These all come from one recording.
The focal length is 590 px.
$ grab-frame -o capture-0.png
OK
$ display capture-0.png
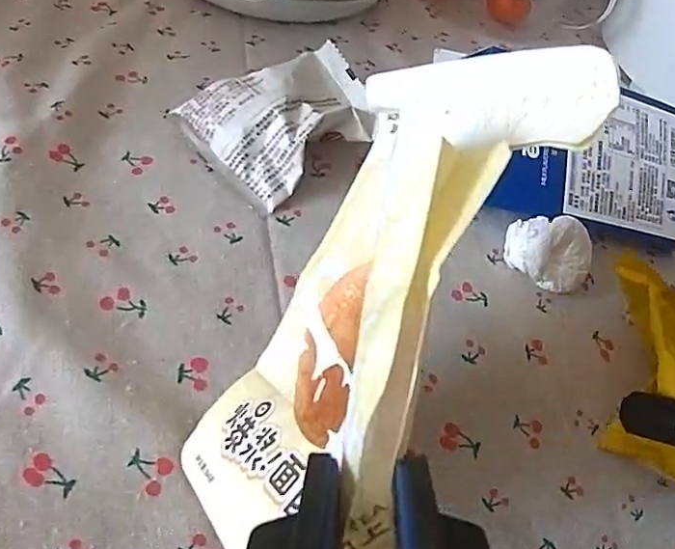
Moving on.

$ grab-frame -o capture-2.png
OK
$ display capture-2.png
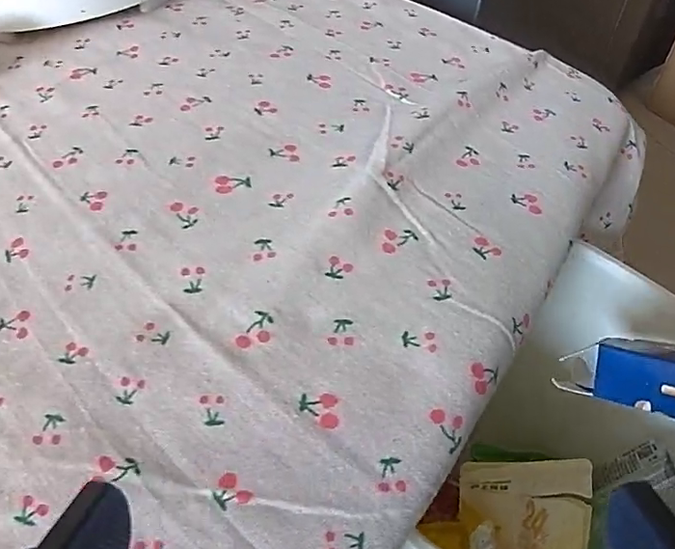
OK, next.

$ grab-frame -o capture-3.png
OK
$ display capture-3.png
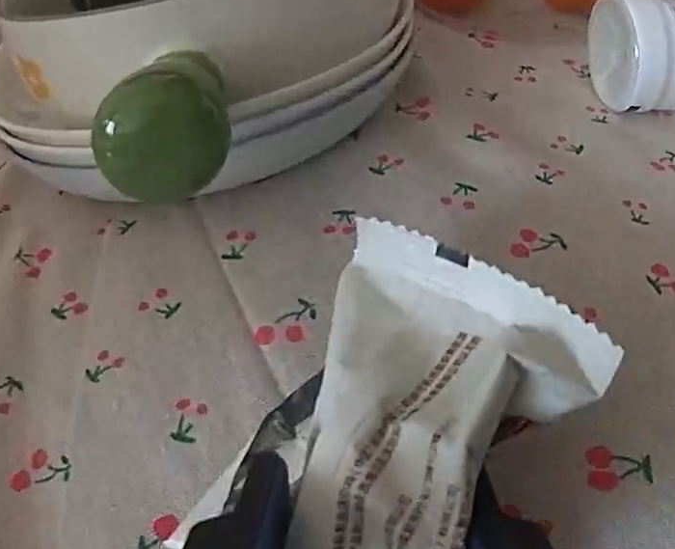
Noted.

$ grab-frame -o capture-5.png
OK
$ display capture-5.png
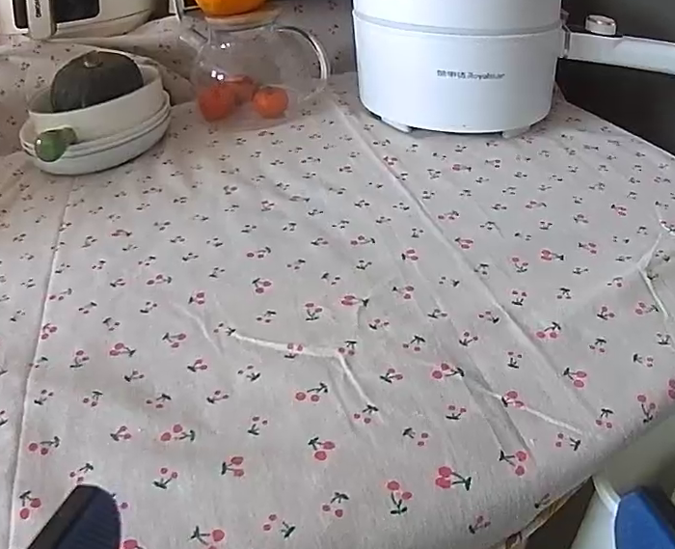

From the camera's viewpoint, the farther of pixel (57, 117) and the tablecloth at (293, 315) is pixel (57, 117).
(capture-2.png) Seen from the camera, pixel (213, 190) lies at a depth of 273mm.
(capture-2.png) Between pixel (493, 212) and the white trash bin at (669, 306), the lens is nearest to pixel (493, 212).
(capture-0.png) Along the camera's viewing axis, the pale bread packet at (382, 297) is 118mm out.
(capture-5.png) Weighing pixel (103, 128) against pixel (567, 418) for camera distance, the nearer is pixel (567, 418).
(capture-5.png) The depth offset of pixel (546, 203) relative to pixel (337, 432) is 185mm.
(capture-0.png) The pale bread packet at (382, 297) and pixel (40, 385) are 136mm apart.
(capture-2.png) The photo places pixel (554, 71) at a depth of 385mm.
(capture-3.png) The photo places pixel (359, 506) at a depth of 97mm.
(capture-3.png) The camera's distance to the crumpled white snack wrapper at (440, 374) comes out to 112mm.
